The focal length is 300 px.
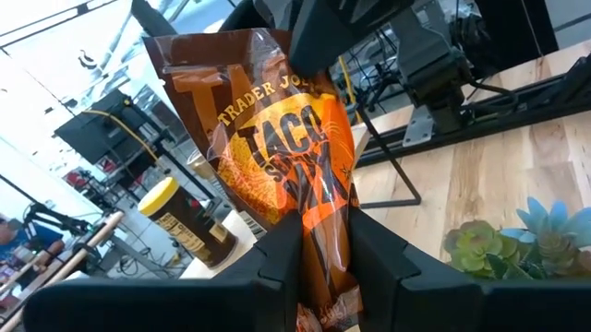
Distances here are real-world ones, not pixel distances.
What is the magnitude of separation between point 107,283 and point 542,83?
55.3 cm

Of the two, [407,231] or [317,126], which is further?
[407,231]

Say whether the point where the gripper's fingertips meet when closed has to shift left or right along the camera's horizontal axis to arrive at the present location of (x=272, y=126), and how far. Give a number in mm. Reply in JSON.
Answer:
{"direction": "left", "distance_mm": 19}

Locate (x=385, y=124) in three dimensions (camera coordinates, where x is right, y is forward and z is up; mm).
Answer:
(190, 650, 95)

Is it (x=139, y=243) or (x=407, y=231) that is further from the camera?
(x=139, y=243)

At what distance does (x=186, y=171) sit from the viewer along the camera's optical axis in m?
2.979

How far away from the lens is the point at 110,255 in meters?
2.291

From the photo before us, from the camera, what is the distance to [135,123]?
8.208 feet

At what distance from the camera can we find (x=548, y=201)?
1.047ft

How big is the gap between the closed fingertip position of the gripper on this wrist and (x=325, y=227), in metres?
0.022

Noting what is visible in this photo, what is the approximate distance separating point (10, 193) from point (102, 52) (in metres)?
1.818

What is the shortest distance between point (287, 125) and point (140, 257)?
2.783 meters

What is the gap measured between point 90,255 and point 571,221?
8.009 feet

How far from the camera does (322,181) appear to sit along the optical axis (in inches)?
3.77

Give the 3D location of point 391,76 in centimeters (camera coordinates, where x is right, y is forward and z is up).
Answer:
(79.8, 255.5, 79.5)

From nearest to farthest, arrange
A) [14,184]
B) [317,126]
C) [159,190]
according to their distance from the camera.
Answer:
[317,126] < [159,190] < [14,184]

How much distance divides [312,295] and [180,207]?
0.266 meters

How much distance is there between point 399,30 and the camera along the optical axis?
42.7 centimetres

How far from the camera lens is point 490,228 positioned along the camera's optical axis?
0.807ft

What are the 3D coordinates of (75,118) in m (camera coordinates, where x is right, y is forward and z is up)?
(-1.730, 2.299, 0.391)

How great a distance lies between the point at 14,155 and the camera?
257.8cm

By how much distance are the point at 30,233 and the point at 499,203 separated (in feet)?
9.354

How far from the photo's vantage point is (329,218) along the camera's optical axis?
8.9 centimetres

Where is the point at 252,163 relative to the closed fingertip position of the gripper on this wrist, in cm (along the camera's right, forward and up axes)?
(-2.7, 0.0, 2.1)

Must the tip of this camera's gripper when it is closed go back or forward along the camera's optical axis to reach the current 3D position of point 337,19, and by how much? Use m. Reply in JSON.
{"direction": "forward", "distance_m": 0.021}

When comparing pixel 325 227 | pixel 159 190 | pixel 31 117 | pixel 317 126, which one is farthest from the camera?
pixel 31 117
